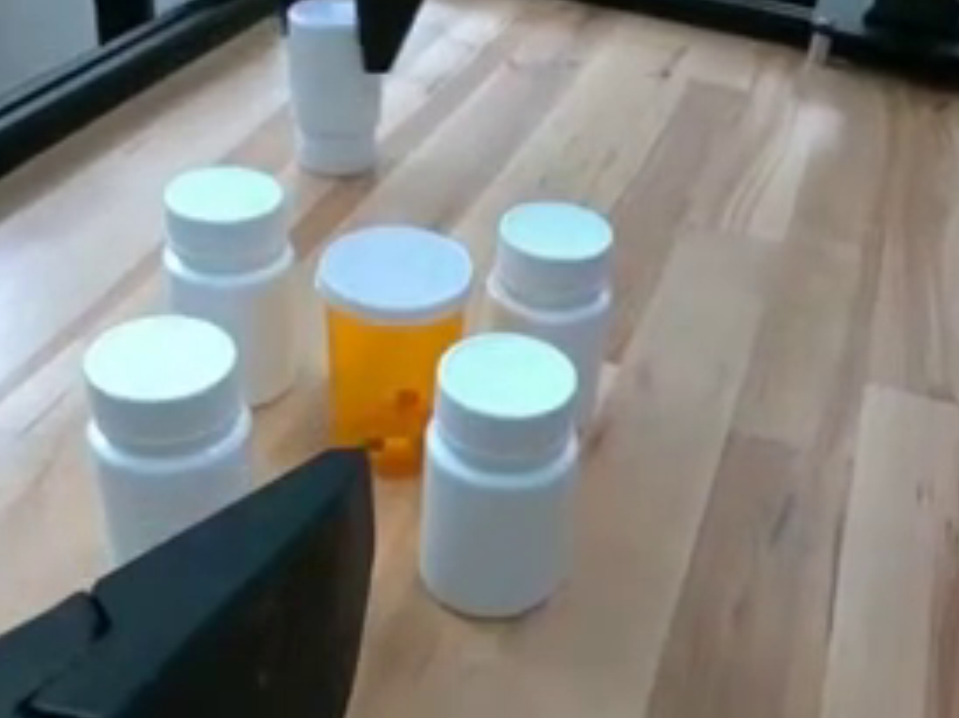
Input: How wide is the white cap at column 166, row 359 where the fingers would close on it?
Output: 3.3 centimetres.
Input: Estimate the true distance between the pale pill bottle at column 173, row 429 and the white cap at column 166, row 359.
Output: 1.8 centimetres.
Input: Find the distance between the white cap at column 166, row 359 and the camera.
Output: 27.6 centimetres.
